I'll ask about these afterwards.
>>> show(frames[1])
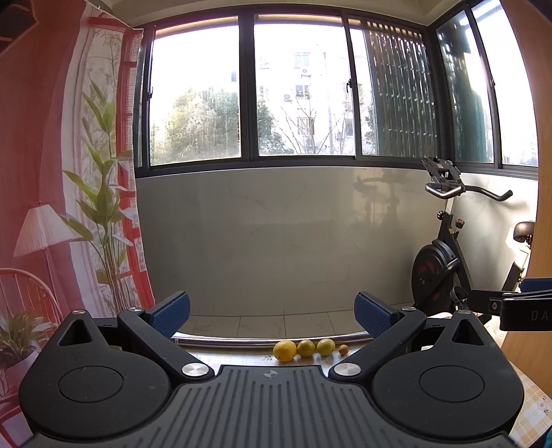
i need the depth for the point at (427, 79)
roughly 1.53 metres
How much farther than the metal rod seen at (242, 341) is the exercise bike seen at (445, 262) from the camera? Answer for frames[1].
roughly 0.54 metres
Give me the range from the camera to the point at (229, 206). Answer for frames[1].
roughly 1.57 metres
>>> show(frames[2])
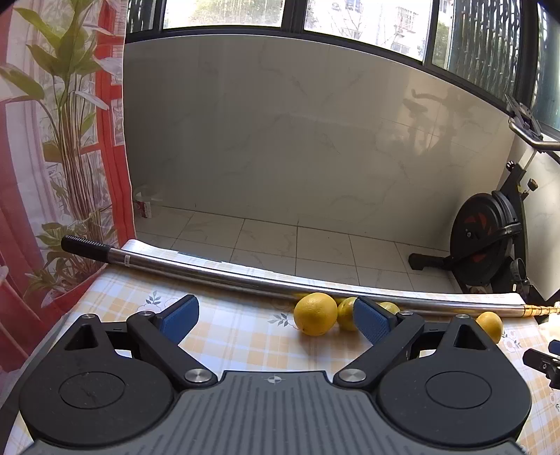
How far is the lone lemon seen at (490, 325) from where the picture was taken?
roughly 0.30 metres
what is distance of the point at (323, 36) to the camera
roughly 1.00 metres
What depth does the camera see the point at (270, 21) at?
roughly 0.99 metres
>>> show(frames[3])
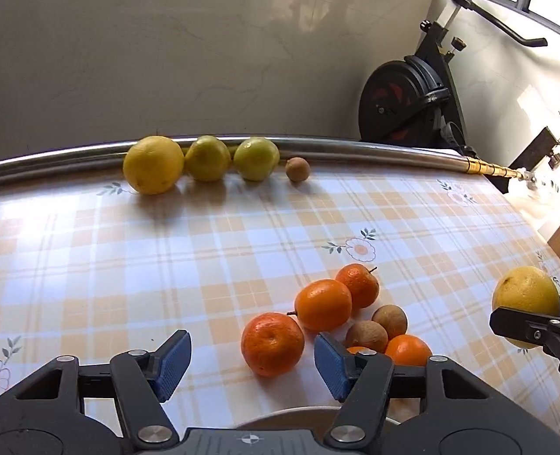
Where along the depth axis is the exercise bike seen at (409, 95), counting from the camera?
roughly 1.12 metres
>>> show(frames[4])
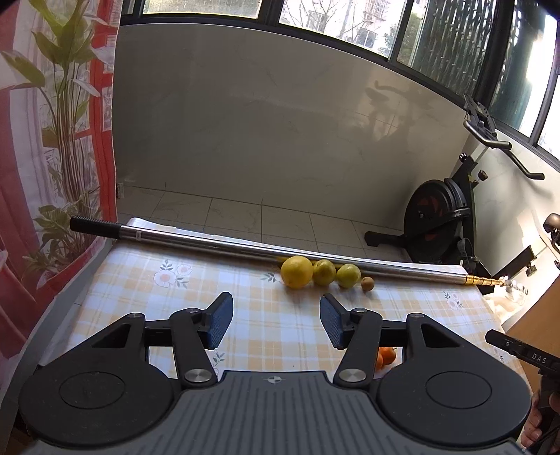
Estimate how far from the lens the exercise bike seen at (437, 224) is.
roughly 1.18 metres
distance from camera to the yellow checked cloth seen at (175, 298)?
roughly 0.39 metres
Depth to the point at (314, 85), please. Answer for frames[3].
roughly 1.39 metres
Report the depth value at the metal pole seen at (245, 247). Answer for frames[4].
roughly 0.48 metres
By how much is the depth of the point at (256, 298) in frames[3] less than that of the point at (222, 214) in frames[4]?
1.18 metres
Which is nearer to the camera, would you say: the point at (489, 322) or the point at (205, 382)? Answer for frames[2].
the point at (205, 382)
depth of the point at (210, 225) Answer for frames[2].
roughly 1.37 metres
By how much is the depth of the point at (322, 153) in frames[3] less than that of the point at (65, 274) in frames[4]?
0.21 metres
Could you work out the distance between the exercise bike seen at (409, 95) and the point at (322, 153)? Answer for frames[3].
roughly 0.95 metres
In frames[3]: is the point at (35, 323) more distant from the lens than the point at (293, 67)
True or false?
false
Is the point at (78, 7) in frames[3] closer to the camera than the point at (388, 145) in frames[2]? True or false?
true
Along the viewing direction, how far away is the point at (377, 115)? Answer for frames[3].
roughly 1.30 metres
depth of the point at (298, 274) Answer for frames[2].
roughly 1.16 metres
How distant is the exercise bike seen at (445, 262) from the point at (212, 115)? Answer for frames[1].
roughly 1.71 metres
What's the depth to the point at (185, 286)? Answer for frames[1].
roughly 1.68 metres
